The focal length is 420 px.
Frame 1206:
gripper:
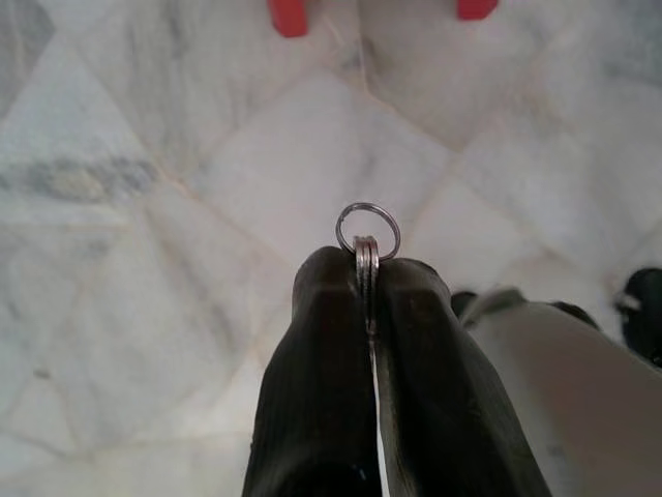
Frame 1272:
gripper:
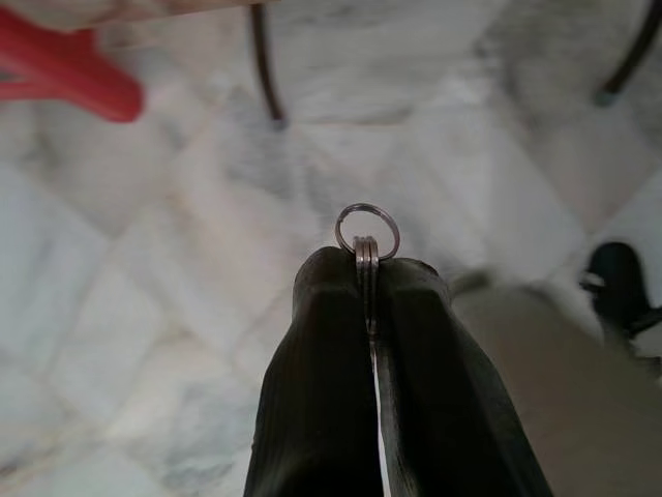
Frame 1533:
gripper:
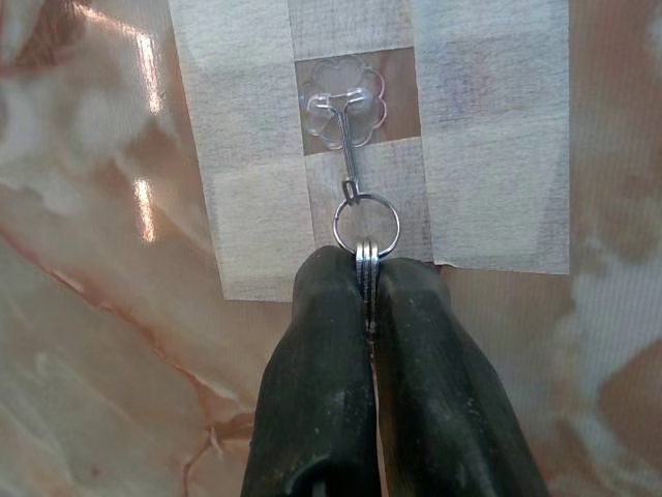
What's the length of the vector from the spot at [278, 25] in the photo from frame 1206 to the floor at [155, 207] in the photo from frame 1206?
35.6 centimetres
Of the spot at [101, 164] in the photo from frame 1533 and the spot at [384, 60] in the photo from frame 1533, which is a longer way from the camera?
The spot at [101, 164] in the photo from frame 1533
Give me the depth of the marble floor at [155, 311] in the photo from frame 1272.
71.3 centimetres
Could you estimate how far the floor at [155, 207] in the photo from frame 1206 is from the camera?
71.0 centimetres
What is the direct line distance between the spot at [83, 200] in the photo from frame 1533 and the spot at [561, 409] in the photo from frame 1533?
17.2 centimetres
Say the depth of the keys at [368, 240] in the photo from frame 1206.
9.5 centimetres
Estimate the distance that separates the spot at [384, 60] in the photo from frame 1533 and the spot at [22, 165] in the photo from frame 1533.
13.6 centimetres
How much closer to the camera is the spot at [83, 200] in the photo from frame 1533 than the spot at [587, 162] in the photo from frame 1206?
44.2 centimetres
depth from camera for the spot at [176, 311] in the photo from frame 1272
70.6 centimetres
